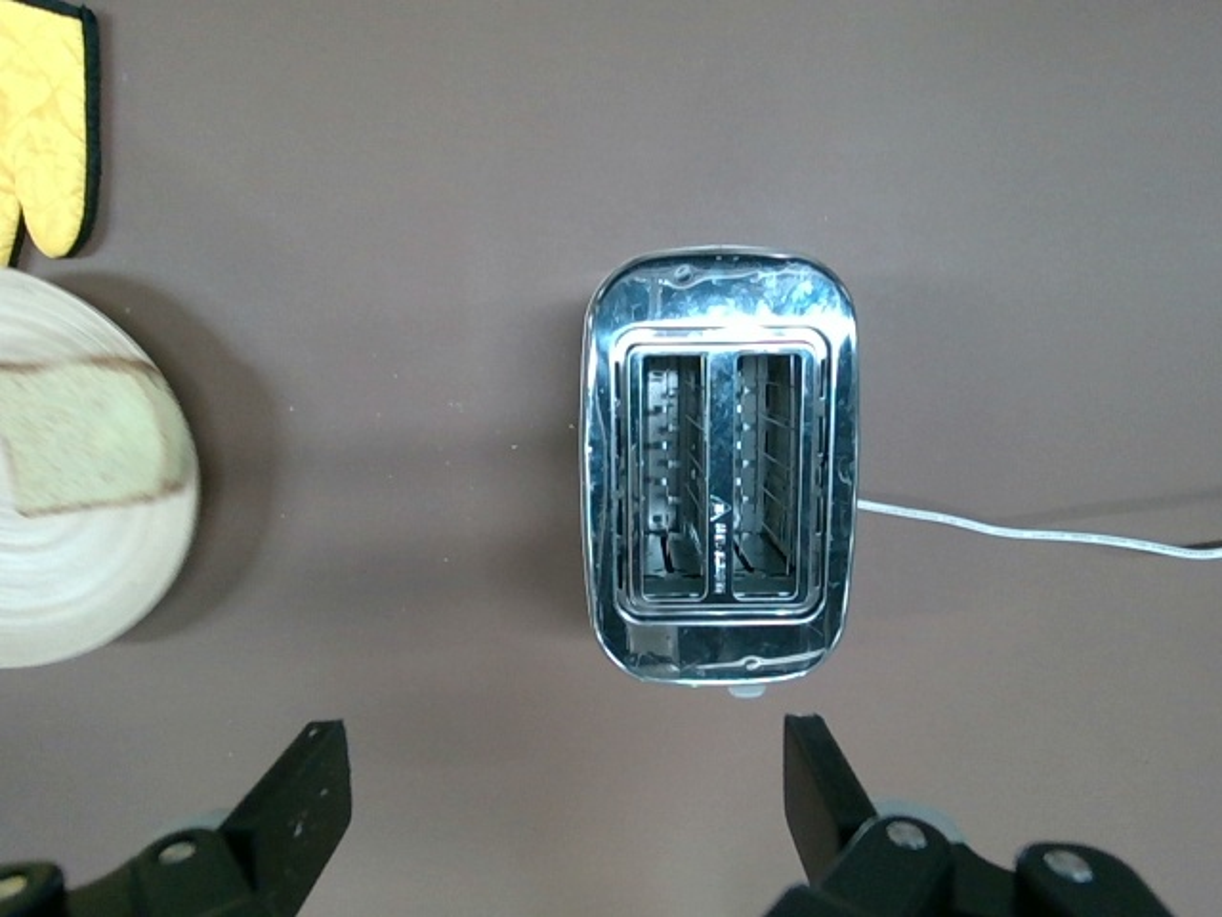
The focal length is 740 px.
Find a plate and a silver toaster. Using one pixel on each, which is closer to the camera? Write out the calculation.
Plate: pixel (83, 572), depth: about 59.4 cm
Silver toaster: pixel (718, 354), depth: about 40.0 cm
Depths: 40.0 < 59.4
Closer to the camera: silver toaster
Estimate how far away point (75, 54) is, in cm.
54.6
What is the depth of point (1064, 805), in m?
0.62
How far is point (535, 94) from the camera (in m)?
0.55
